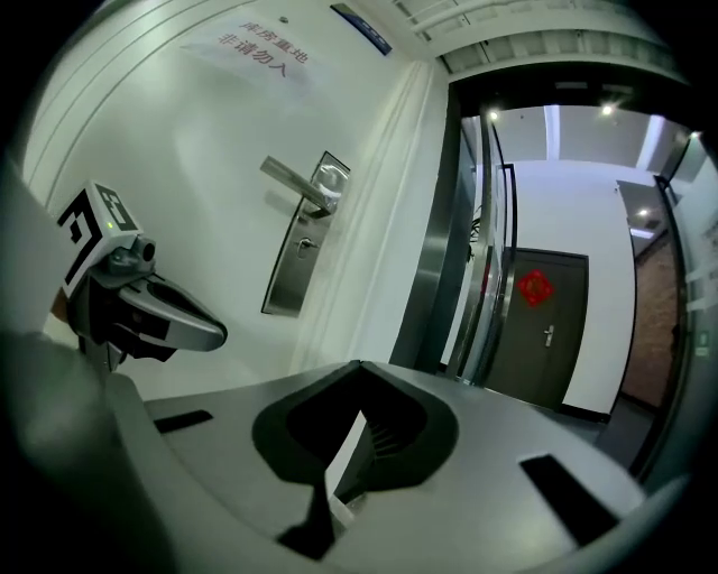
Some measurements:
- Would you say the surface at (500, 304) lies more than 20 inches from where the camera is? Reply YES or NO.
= YES.
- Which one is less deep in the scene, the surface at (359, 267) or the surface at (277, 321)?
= surface at (277, 321)
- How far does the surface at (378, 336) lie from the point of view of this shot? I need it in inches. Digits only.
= 16.1
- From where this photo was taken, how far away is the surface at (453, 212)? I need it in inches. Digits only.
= 18.8
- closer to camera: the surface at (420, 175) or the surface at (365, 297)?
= surface at (365, 297)
